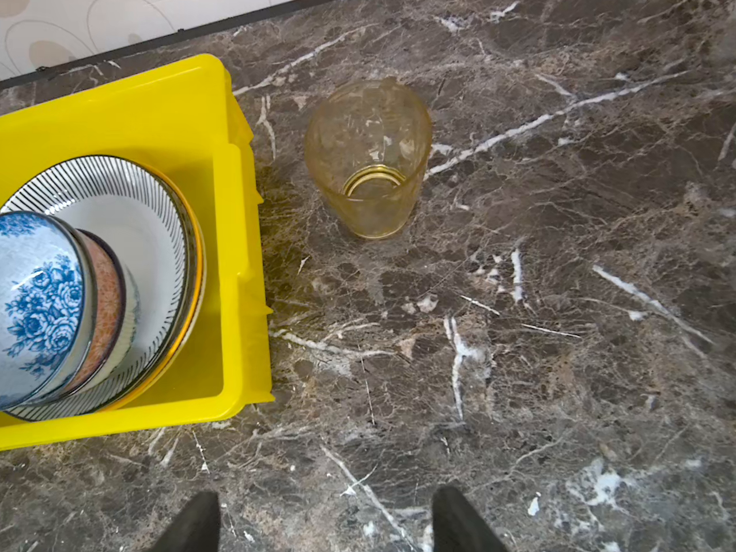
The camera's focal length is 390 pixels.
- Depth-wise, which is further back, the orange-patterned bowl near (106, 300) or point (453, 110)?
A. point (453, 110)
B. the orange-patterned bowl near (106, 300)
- A
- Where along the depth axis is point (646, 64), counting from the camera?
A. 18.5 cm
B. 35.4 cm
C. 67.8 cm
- B
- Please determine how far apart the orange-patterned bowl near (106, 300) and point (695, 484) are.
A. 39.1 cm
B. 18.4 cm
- A
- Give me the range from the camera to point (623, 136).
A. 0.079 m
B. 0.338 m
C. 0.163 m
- B
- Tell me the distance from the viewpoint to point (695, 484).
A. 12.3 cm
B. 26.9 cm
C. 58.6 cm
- B
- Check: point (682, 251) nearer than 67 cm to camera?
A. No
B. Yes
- B
